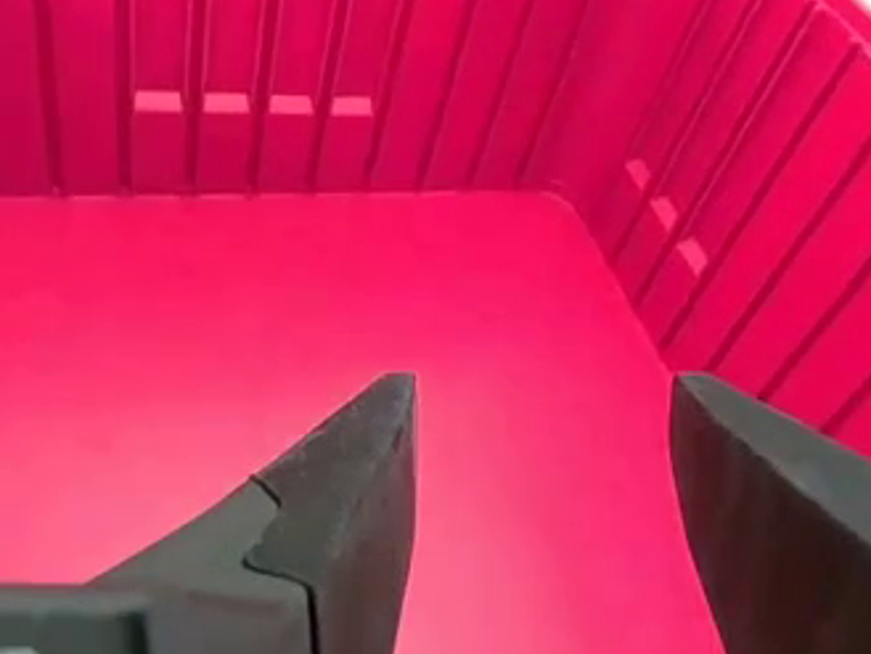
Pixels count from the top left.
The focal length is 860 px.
The Euclidean distance from the gripper fingertips to the bin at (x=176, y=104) is 0.34 m.
